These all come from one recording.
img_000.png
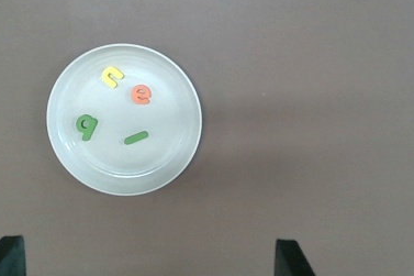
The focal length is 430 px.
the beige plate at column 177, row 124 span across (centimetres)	20.0
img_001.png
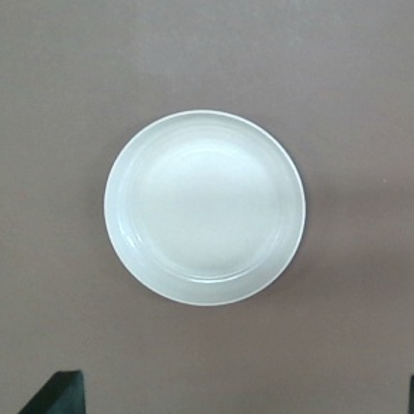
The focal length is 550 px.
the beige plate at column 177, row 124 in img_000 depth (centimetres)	56.0
